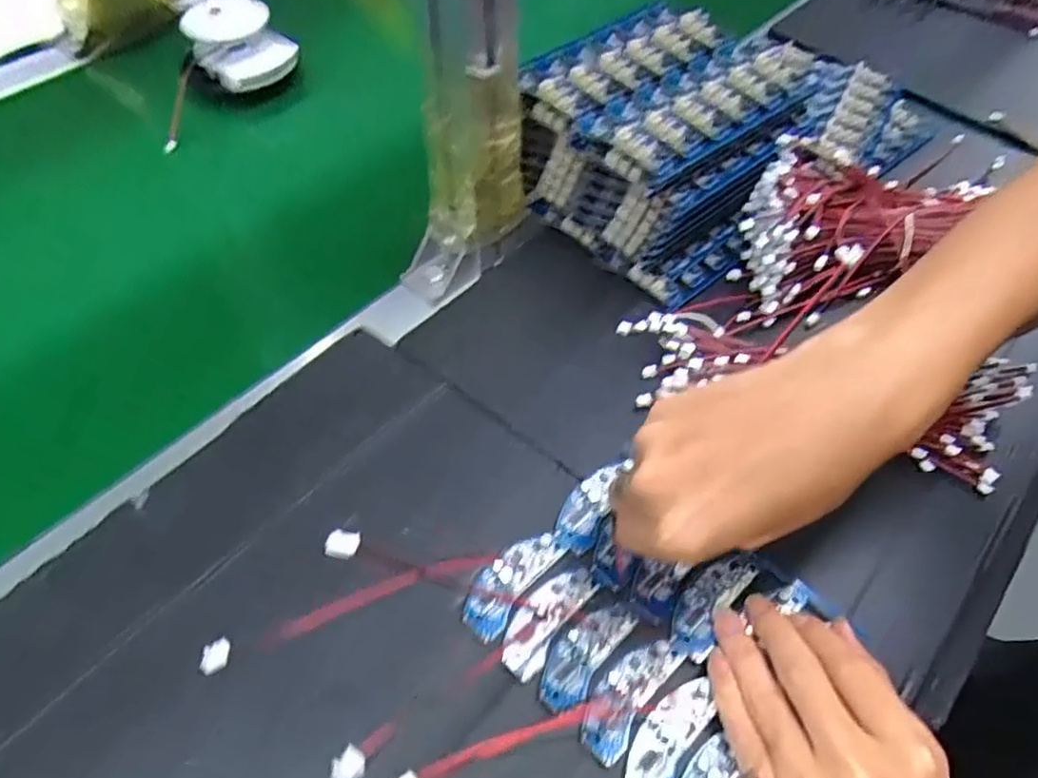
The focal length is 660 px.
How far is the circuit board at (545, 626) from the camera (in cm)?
32.4
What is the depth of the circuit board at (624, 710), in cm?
30.5
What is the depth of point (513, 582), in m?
0.328
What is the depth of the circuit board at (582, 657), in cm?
31.4
